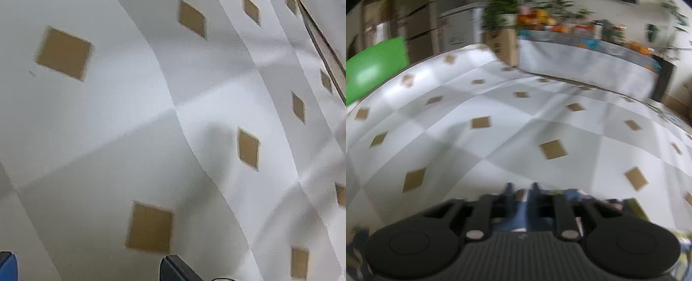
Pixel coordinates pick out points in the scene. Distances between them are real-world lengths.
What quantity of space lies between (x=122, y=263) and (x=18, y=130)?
0.138 m

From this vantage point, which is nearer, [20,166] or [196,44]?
[20,166]

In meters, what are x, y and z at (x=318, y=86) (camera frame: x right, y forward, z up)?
(0.287, 0.698, 0.108)

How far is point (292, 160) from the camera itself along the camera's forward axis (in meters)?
0.539

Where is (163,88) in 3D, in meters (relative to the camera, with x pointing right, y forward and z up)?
(-0.009, 0.382, 0.052)

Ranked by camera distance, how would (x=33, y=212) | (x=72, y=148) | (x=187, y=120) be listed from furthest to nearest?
(x=187, y=120), (x=72, y=148), (x=33, y=212)

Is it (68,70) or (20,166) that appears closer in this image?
(20,166)

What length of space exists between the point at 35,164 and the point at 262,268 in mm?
275

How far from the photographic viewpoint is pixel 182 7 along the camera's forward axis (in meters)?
0.442

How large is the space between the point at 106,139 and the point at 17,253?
0.124 metres

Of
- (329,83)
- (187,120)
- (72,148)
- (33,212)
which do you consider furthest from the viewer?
(329,83)

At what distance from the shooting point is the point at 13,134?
0.264m

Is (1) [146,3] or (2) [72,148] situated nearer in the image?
(2) [72,148]

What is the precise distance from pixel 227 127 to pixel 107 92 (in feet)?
0.559

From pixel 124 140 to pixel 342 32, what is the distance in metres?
1.349

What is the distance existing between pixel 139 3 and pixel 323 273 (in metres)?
0.438

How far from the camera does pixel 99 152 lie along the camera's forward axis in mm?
314

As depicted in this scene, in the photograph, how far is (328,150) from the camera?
63.8 centimetres

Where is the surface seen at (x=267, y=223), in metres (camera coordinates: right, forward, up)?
(0.117, 0.444, -0.097)

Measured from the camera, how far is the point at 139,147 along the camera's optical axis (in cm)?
34.5

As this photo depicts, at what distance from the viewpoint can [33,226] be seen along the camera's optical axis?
259mm

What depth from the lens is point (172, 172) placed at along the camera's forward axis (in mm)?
366

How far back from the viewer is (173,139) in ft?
1.239
